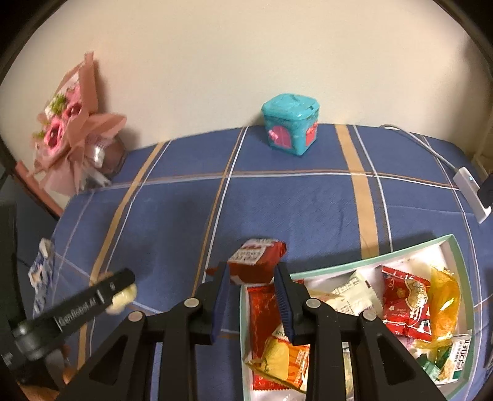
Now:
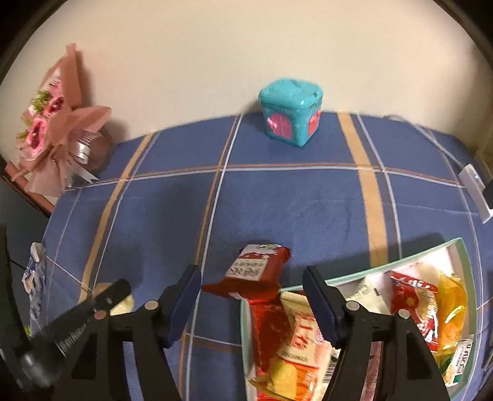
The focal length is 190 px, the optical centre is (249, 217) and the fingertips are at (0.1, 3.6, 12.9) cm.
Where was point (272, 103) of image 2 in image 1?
[273, 116]
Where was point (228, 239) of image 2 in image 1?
[232, 237]
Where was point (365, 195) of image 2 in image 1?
[358, 197]
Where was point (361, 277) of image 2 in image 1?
[351, 270]
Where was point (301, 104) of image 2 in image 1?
[298, 116]
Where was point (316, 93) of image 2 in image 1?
[312, 107]
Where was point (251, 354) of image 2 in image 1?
[248, 338]
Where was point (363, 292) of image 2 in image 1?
[354, 283]
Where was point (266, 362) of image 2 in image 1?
[261, 345]
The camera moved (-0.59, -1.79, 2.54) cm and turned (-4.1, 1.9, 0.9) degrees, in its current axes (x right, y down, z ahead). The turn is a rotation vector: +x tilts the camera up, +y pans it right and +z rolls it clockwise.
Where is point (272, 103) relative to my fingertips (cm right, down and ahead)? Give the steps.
Same point in image 1: (273, 116)
Lens distortion: too large to triangulate
Depth by eye ~ 22.2 cm
Right of the camera ~ 3.0 cm
Down from the camera ~ -15.3 cm
From the fingertips = (right, down, depth) - fingertips = (3.0, -15.3, 22.2) - (0.1, 3.6, 12.9) = (2.9, -18.9, 9.3) cm
Between the fingers? no
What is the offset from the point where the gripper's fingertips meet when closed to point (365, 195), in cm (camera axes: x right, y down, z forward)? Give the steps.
Same point in image 1: (358, 197)
Lens distortion: too large to triangulate
Depth by eye ~ 21.0 cm
Right of the camera ~ 14.9 cm
Down from the camera ~ -2.8 cm
From the fingertips = (right, down, depth) - fingertips = (14.9, -2.8, 21.0) - (0.1, 3.6, 12.9) = (14.8, -6.4, 8.1) cm
Between the fingers? no
